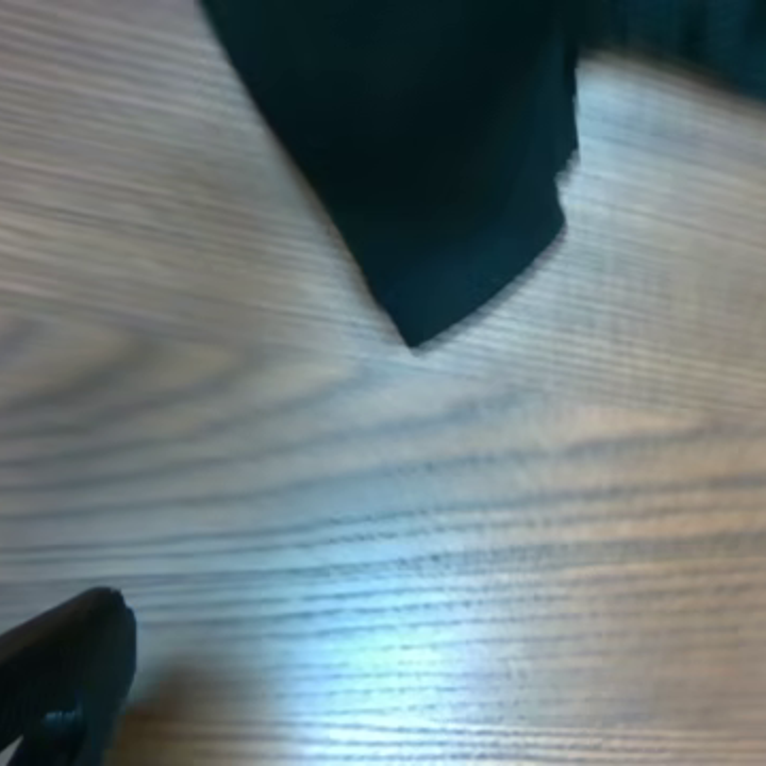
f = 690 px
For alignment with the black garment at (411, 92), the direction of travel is left.
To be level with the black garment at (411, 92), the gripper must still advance 13.9 cm.
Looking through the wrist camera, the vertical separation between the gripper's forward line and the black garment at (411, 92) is 6.1 cm up.
